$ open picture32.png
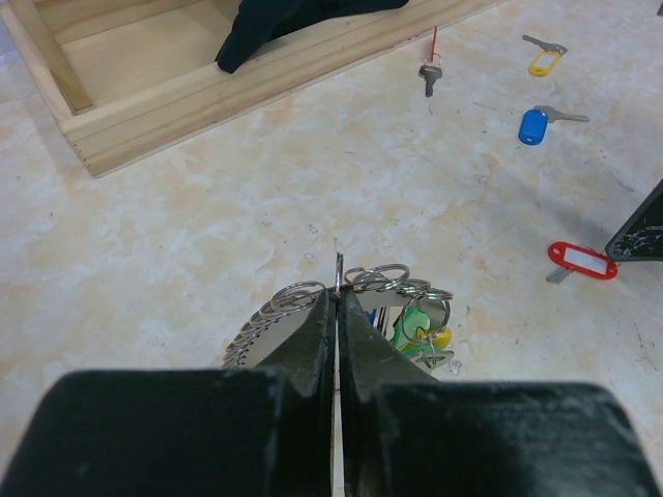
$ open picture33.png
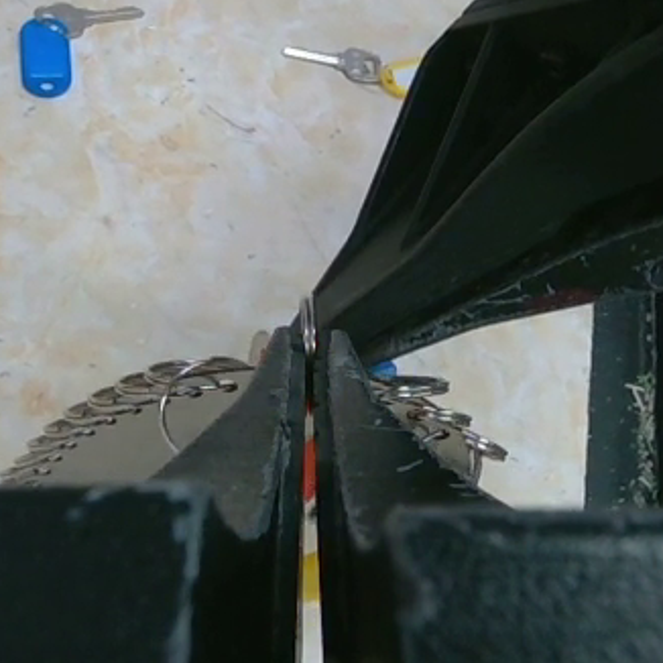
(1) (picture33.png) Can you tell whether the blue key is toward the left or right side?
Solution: left
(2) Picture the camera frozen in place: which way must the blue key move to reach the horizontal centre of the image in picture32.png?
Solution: left
